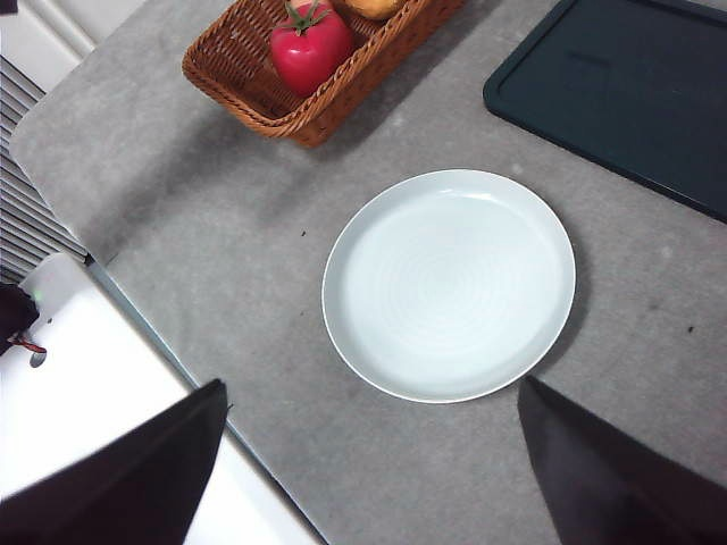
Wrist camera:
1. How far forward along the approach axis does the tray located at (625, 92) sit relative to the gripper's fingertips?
The approach-axis offset between the TCP and the tray located at (625, 92) is 12.7 in.
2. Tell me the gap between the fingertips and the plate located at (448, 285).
Measured at the fingertips, my distance to the plate located at (448, 285) is 10.5 in.
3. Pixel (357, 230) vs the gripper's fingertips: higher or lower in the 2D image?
Pixel (357, 230) is higher in the 2D image.
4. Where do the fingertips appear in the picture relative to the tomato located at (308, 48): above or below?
The fingertips appear below the tomato located at (308, 48) in the picture.
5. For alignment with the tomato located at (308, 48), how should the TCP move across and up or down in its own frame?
To center the tomato located at (308, 48) on the tool axis, the gripper moves 2.3 in left and 3.6 in up.
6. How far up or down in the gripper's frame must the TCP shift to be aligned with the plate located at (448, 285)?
The TCP, moving up or down in gripper coordinates to center on the plate located at (448, 285), needs to go 3.0 in down.
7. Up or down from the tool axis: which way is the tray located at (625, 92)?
For pointing at the tray located at (625, 92), the required vertical shift in the tool frame is up.
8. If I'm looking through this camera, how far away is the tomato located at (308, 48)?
From where the picture was taken, the tomato located at (308, 48) is about 18.2 in away.
